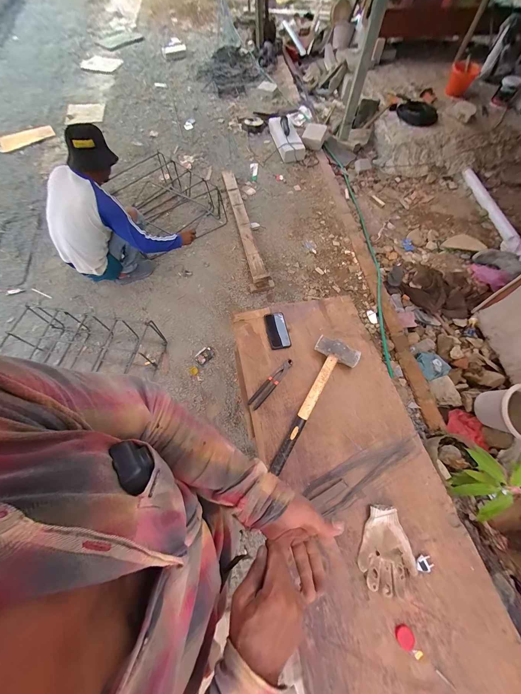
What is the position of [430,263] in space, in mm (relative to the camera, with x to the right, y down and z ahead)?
(1151, -568, 1702)

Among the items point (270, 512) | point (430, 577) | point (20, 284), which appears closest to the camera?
point (270, 512)

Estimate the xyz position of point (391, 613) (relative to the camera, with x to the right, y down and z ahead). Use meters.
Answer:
(0.309, 0.627, 0.601)

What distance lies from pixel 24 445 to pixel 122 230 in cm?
134.7

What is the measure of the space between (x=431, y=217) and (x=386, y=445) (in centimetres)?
193.4

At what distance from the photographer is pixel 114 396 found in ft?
0.994

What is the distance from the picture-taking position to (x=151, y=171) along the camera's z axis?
5.822ft

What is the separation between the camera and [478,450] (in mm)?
907

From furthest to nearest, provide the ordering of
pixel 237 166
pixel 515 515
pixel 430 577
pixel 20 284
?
pixel 237 166
pixel 20 284
pixel 515 515
pixel 430 577

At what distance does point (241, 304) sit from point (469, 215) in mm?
1819

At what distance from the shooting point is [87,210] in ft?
3.703

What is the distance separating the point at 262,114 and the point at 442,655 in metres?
3.168

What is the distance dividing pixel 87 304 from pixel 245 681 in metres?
1.712

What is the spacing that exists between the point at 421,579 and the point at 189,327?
1.388m

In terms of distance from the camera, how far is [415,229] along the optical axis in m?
1.869

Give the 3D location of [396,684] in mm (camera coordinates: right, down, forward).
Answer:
(295, 731, 554)

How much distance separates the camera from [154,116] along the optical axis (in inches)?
81.91

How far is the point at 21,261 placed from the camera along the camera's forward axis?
1.490 meters

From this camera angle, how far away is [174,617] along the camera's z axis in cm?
25.2

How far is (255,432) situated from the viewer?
2.673 ft

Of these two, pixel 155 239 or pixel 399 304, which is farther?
pixel 399 304

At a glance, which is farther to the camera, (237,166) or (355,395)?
(237,166)

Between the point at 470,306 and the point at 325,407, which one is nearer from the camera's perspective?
the point at 325,407
